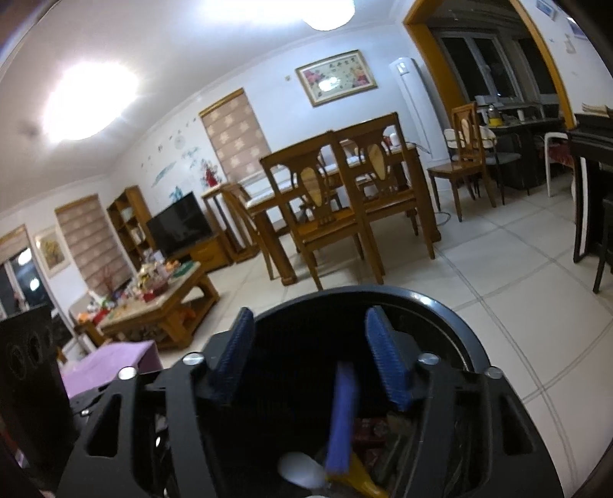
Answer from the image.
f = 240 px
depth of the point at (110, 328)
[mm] 1833 millimeters
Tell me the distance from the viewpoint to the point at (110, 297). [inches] 110.1 inches
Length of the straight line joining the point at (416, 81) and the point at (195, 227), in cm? 378.9 centimeters
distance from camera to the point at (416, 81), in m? 2.175 meters
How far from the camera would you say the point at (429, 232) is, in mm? 1569 millimeters
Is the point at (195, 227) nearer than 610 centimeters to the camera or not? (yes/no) yes
